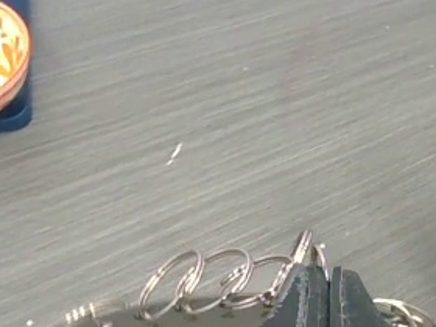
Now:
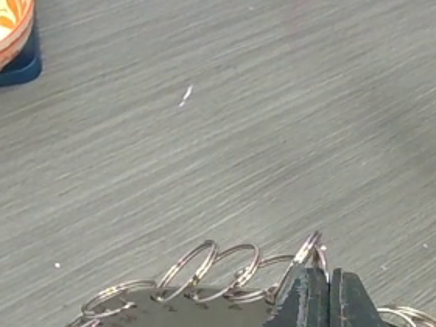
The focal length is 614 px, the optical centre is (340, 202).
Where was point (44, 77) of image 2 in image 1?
[33, 126]
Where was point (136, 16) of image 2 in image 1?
[130, 69]
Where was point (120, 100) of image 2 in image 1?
[108, 154]
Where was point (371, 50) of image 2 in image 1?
[361, 118]
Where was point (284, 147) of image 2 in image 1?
[268, 212]
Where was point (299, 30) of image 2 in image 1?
[292, 94]
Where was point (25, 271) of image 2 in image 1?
out of view
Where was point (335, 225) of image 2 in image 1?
hidden
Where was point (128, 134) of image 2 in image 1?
[113, 190]
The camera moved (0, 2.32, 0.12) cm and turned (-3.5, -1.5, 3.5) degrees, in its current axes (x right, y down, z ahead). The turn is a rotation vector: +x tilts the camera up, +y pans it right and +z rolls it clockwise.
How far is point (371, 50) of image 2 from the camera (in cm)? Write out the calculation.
Match in image 1: (361, 118)
Lens distortion: small
Corrected for the turn = (361, 118) rotated by (3.5, 1.5, -3.5) degrees = (371, 78)
Parallax in y = 78 - 50 = 28 px
Pixels from centre = 78 - 202 = -124 px
Depth = (focal length * move down - pixels from centre * move ahead) / parallax = (614 * 2.32 - (-124) * 0.12) / 28 = (1424.48 - (-14.88)) / 28 = 1439.36 / 28 = 51.4 cm
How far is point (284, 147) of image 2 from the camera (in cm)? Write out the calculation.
Match in image 1: (268, 212)
Lens distortion: small
Corrected for the turn = (268, 212) rotated by (3.5, 1.5, -3.5) degrees = (284, 178)
Parallax in y = 178 - 147 = 31 px
Pixels from centre = 178 - 202 = -24 px
Depth = (focal length * move down - pixels from centre * move ahead) / parallax = (614 * 2.32 - (-24) * 0.12) / 31 = (1424.48 - (-2.88)) / 31 = 1427.36 / 31 = 46.0 cm
